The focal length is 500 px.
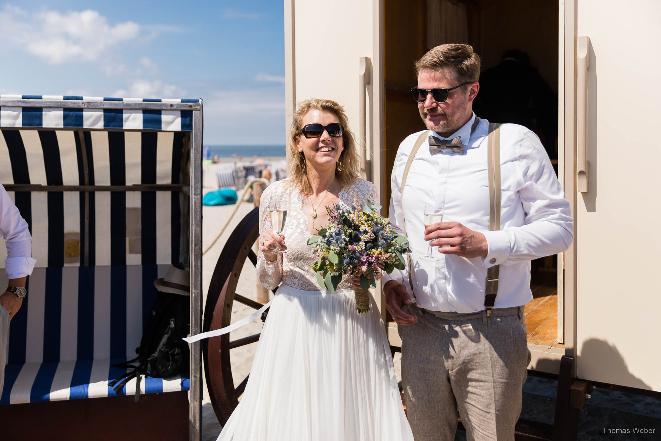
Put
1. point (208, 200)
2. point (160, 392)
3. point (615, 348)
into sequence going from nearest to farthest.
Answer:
point (615, 348), point (160, 392), point (208, 200)

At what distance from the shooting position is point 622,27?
86.0 inches

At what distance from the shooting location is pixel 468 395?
5.82 ft

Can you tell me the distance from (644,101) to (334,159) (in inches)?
53.4

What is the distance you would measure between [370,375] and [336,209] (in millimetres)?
693

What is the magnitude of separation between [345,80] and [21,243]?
1.97 m

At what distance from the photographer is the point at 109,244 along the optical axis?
3.81 m

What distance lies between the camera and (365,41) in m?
2.98

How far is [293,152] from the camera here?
2305mm

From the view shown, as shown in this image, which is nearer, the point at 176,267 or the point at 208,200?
the point at 176,267

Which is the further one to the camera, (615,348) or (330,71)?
(330,71)

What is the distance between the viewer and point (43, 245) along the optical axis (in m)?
3.67

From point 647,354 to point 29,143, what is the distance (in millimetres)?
3839

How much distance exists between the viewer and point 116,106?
2645 millimetres

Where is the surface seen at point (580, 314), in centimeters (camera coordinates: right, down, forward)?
(117, 44, 233)

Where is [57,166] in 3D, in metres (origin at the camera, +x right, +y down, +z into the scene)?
(-1.98, -0.39, 3.60)

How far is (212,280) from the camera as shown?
325cm

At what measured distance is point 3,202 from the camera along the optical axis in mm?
2258

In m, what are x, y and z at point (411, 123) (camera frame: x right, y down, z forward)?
(0.65, -0.78, 3.99)

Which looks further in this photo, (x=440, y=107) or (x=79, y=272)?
(x=79, y=272)

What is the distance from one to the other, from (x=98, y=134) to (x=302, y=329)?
2.37m

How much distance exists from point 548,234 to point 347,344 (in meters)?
0.87

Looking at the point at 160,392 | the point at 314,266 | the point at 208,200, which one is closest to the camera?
the point at 314,266
